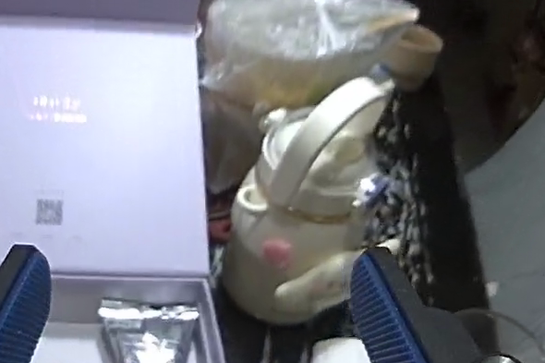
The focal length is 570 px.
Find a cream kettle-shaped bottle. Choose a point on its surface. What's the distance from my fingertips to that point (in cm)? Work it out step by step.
Where the fingertips would meet: pixel (205, 259), depth ≈ 12.9 cm
Cream kettle-shaped bottle: pixel (296, 240), depth ≈ 36.3 cm
Ahead = object depth − fingertip depth = 36.3 − 12.9 = 23.4 cm
Right of the fingertips ≈ 6.2 cm
Down from the fingertips ≈ 5.4 cm
Straight-line distance = √(ahead² + right² + down²) = √(23.4² + 6.2² + 5.4²) = 24.8 cm
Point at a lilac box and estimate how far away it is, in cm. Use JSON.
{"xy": [61, 119], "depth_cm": 42.6}
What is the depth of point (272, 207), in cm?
36.9
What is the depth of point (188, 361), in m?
0.381
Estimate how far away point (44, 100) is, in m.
0.432
